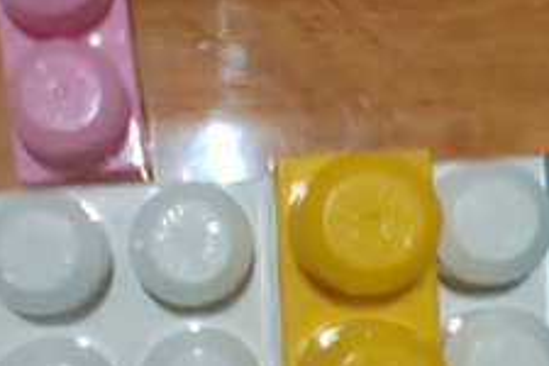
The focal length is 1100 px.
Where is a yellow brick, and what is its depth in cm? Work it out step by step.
Location: (359, 218)
Edges: (284, 334), (438, 325)
Size in the image = sqrt((438 - 284)**2 + (334 - 325)**2) = 154 px
Real size ~ 2.8 cm
Depth = focal length * real size / size in the image = 1100 * 2.8 / 154 = 20.0 cm
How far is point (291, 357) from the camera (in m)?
0.204
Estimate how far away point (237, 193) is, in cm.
24.0
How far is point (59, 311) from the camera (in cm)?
23.3
